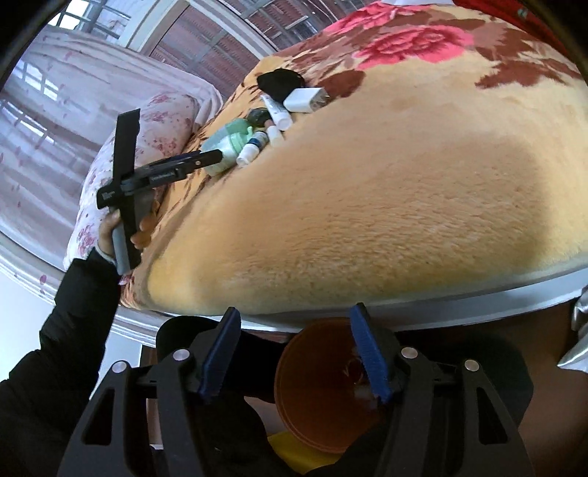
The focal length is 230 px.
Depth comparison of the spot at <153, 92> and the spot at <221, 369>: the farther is the spot at <153, 92>.
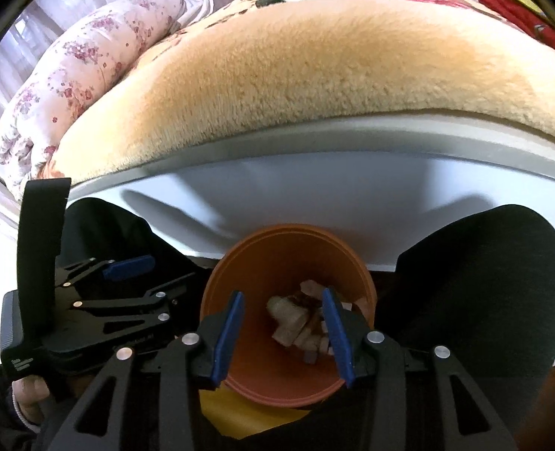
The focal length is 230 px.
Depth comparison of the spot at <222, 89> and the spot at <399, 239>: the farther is the spot at <399, 239>.
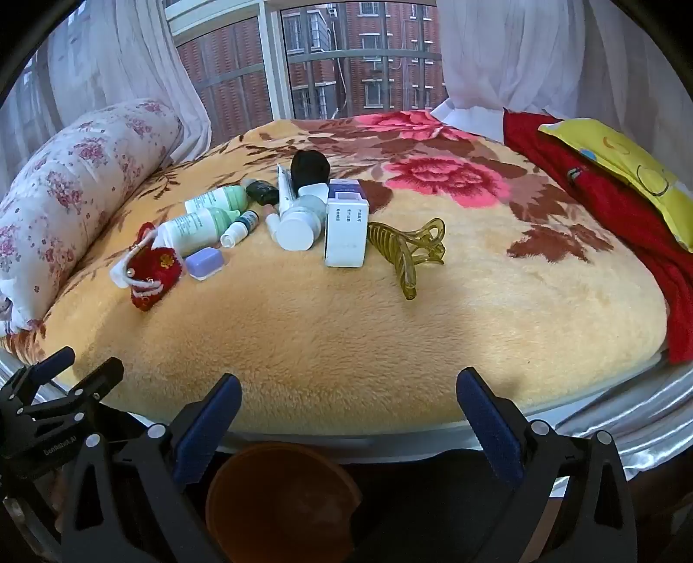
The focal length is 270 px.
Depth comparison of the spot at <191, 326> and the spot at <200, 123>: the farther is the spot at <200, 123>.
